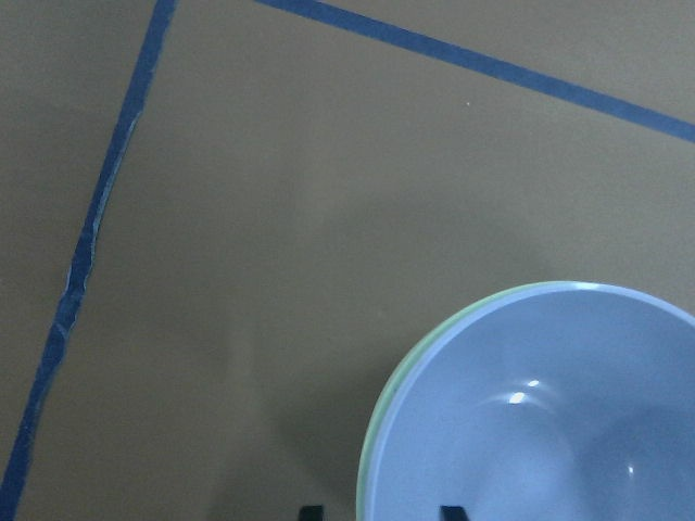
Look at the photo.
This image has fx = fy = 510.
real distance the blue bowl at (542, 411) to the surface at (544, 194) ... 105 mm
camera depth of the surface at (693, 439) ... 206 mm
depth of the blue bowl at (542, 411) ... 227 mm
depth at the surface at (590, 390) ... 219 mm
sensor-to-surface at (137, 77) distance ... 237 mm
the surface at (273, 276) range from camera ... 237 mm
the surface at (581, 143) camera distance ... 258 mm
